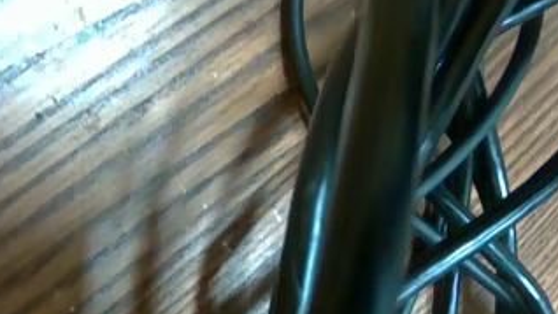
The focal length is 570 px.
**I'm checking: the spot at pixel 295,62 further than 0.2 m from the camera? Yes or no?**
No

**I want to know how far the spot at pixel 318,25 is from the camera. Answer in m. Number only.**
0.127

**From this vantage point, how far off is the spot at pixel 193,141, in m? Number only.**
0.115

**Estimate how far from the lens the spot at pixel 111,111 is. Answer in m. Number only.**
0.108

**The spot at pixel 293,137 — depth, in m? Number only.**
0.125

